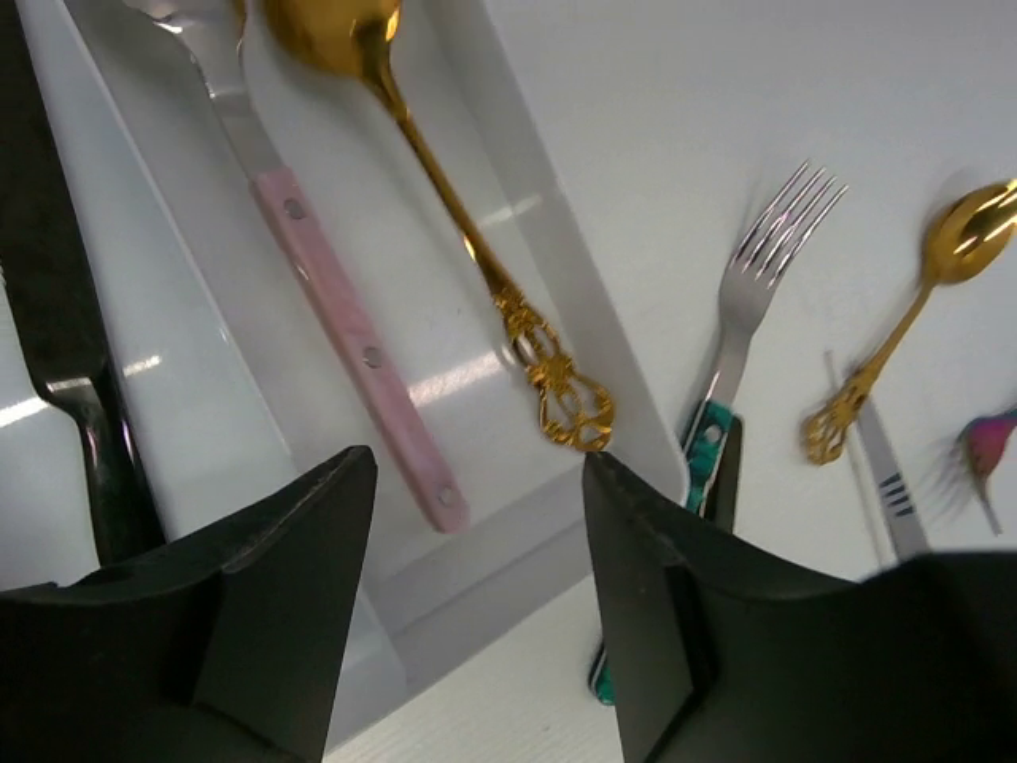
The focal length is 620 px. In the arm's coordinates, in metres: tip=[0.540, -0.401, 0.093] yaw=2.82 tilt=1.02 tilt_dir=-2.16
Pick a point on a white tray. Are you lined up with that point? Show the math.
White tray: pixel (580, 342)
Going straight down, the gripper lands at: (424, 457)
Error right in the picture ≈ 0.050 m
Error up in the picture ≈ 0.038 m
Picture right, in the arm's axes = (cos(yaw), sin(yaw)) = (cos(2.82), sin(2.82)) = (-0.949, 0.316)
Picture up, in the arm's axes = (-sin(yaw), cos(yaw)) = (-0.316, -0.949)
Move = error right × picture right + error up × picture up = 0.050 × (-0.949, 0.316) + 0.038 × (-0.316, -0.949) = (-0.059, -0.020) m
Target = tip + move = (0.540, -0.401) + (-0.059, -0.020) = (0.481, -0.421) m
Distance to move = √((-0.059)² + (-0.020)²) = 0.062 m
Lined up (within 0.02 m)? 0.062 ≥ 0.02, so no
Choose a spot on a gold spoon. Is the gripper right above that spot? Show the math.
Gold spoon: pixel (472, 239)
Going straight down, the gripper lands at: (424, 457)
Error right in the picture ≈ 0.012 m
Error up in the picture ≈ 0.068 m
Picture right, in the arm's axes = (cos(yaw), sin(yaw)) = (cos(2.82), sin(2.82)) = (-0.949, 0.316)
Picture up, in the arm's axes = (-sin(yaw), cos(yaw)) = (-0.316, -0.949)
Move = error right × picture right + error up × picture up = 0.012 × (-0.949, 0.316) + 0.068 × (-0.316, -0.949) = (-0.033, -0.061) m
Target = tip + move = (0.540, -0.401) + (-0.033, -0.061) = (0.507, -0.462) m
Distance to move = √((-0.033)² + (-0.061)²) = 0.069 m
Lined up (within 0.02 m)? 0.069 ≥ 0.02, so no
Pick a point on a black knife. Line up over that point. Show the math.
Black knife: pixel (64, 350)
Going straight down, the gripper lands at: (424, 457)
Error right in the picture ≈ -0.097 m
Error up in the picture ≈ 0.029 m
Picture right, in the arm's axes = (cos(yaw), sin(yaw)) = (cos(2.82), sin(2.82)) = (-0.949, 0.316)
Picture up, in the arm's axes = (-sin(yaw), cos(yaw)) = (-0.316, -0.949)
Move = error right × picture right + error up × picture up = -0.097 × (-0.949, 0.316) + 0.029 × (-0.316, -0.949) = (0.083, -0.058) m
Target = tip + move = (0.540, -0.401) + (0.083, -0.058) = (0.623, -0.459) m
Distance to move = √(0.083² + (-0.058)²) = 0.101 m
Lined up before the move (within 0.02 m)? 0.101 ≥ 0.02, so no
